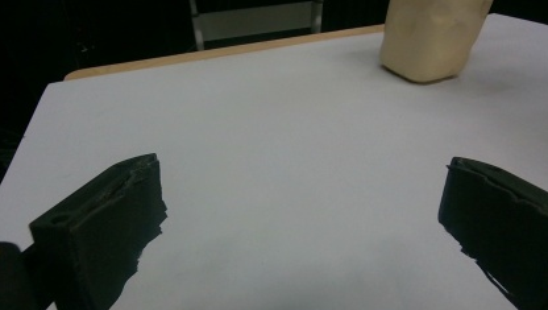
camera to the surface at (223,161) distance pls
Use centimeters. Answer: Roughly 23.4 centimeters
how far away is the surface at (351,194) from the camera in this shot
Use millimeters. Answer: Roughly 204 millimeters
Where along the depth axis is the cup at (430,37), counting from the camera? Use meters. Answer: Roughly 0.300 meters
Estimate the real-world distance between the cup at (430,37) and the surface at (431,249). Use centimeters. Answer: Roughly 23.5 centimeters
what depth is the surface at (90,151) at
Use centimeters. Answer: Roughly 24.8 centimeters
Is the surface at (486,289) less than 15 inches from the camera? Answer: Yes
